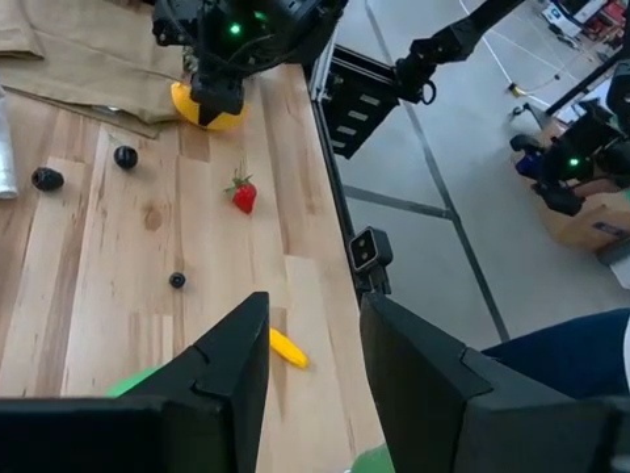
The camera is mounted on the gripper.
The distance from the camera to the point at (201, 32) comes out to 44.1 centimeters.
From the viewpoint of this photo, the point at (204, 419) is 4.6 centimeters away.
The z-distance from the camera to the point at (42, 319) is 34.2 centimeters.
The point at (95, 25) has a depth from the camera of 56.6 centimeters.
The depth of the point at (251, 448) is 7.9 centimeters.
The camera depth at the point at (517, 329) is 240.6 centimeters.
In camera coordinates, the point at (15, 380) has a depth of 31.0 centimeters.
